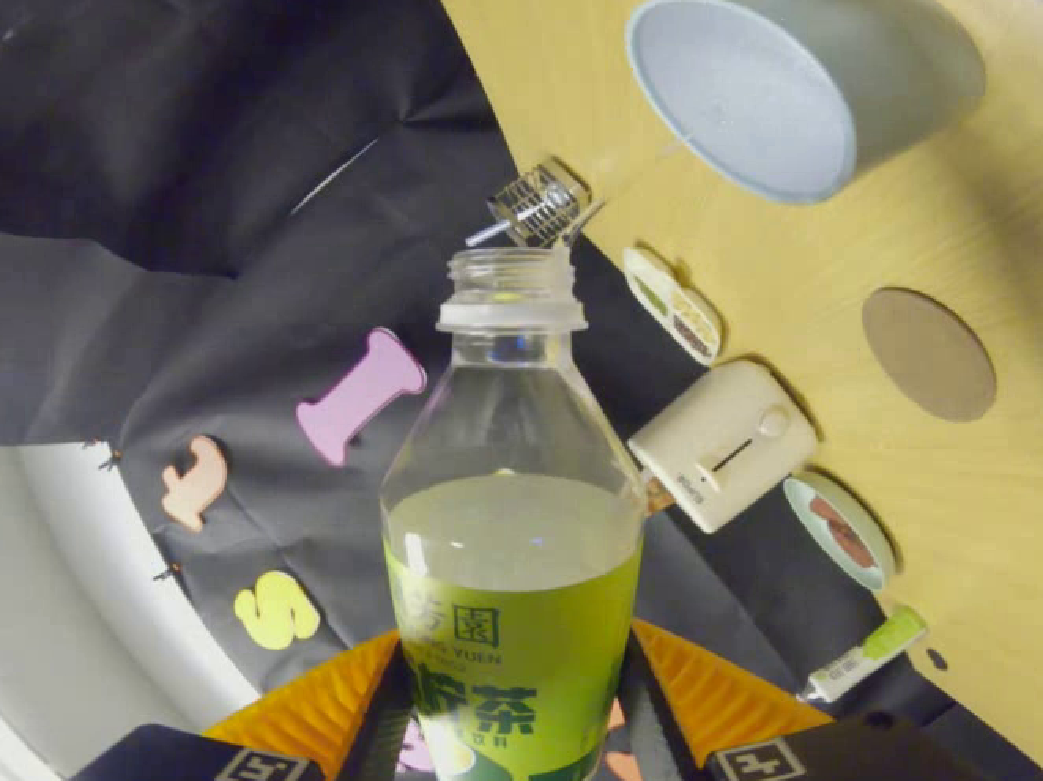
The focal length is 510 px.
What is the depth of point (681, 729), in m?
0.080
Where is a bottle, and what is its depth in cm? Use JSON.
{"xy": [514, 495], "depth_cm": 9.6}
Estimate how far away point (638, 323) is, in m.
0.759
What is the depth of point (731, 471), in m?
0.441
